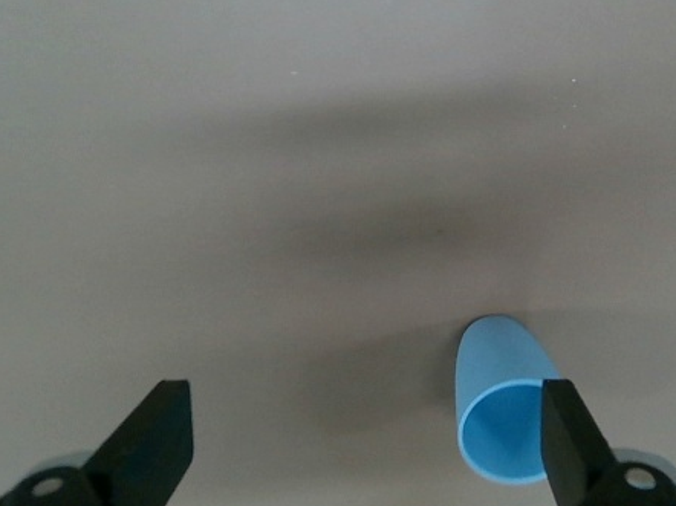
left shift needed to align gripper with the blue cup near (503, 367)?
No.
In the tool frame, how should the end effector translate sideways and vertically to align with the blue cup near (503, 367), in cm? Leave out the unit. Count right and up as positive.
[7.4, -8.6]
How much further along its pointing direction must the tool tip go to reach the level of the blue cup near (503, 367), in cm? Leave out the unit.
21.3
